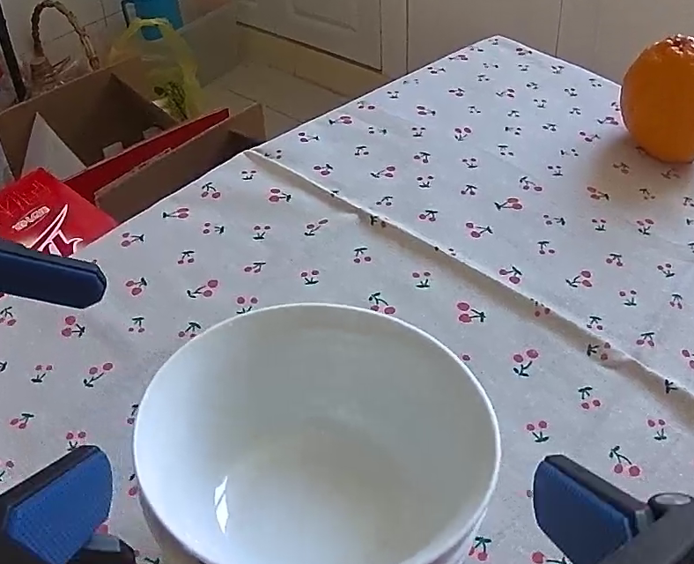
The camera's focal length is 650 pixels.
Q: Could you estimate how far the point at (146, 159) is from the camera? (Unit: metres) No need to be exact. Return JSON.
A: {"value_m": 0.89}
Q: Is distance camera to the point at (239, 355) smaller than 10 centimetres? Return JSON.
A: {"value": false}
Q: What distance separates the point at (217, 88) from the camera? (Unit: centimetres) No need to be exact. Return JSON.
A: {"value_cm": 174}
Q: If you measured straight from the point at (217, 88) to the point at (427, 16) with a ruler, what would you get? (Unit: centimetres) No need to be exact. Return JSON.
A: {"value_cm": 66}
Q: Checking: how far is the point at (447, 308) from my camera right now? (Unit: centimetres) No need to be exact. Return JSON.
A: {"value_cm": 35}
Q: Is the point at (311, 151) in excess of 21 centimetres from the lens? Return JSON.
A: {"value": true}
